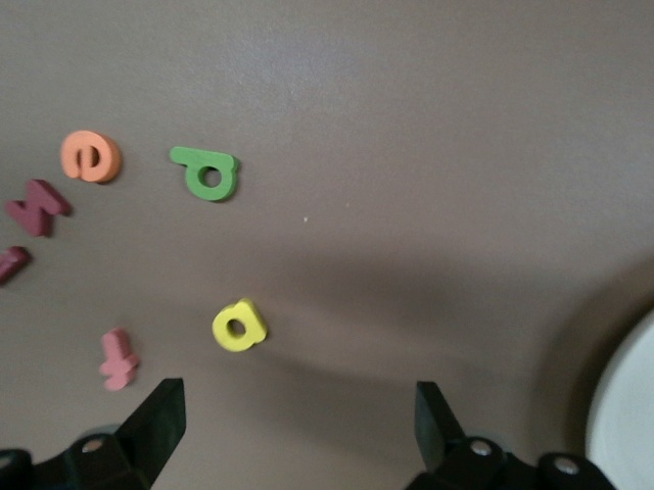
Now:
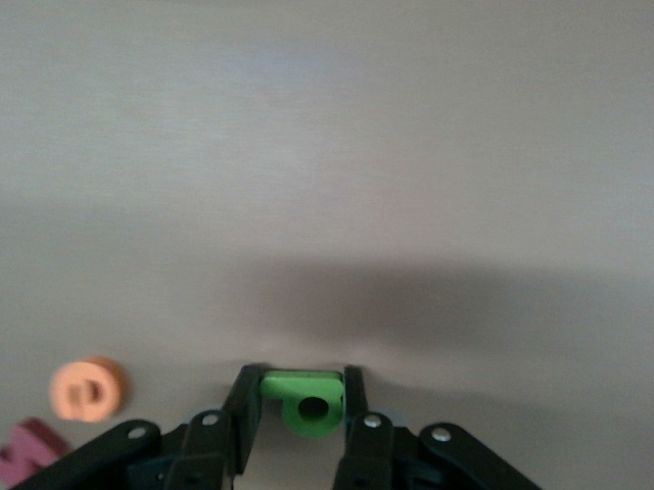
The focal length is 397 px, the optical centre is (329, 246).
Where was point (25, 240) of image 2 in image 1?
[42, 27]
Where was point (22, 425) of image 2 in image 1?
[36, 180]
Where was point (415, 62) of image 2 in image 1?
out of view
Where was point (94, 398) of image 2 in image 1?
[94, 163]
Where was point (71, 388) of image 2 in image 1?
[78, 152]
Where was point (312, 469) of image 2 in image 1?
[261, 243]
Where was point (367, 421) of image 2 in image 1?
on the gripper
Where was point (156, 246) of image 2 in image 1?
[153, 45]
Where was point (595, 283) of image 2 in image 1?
[498, 113]
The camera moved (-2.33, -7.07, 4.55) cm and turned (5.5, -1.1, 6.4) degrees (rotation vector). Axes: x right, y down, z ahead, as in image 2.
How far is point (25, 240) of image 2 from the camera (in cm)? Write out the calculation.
Same point in image 1: (42, 27)
Lens distortion: small
With the camera's turn undone = (42, 27) rotated by (-5.5, 1.1, -6.4) degrees = (46, 107)
Shift in y = 107 - 240 = -133 px
Pixels from centre = 107 - 246 = -139 px
Depth = (focal length · move down - pixels from centre · move ahead) / shift = (397 · (-7.07) - (-139) · 4.55) / (-133) = (-2806.79 - (-632.45)) / (-133) = -2174.34 / (-133) = 16.3 cm
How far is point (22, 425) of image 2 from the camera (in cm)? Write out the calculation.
Same point in image 1: (36, 180)
Lens distortion: small
With the camera's turn undone = (36, 180) rotated by (-5.5, 1.1, -6.4) degrees = (46, 251)
Shift in y = 251 - 425 = -174 px
Pixels from centre = 251 - 246 = 5 px
Depth = (focal length · move down - pixels from centre · move ahead) / shift = (397 · (-7.07) - 5 · 4.55) / (-174) = (-2806.79 - 22.75) / (-174) = -2829.54 / (-174) = 16.3 cm
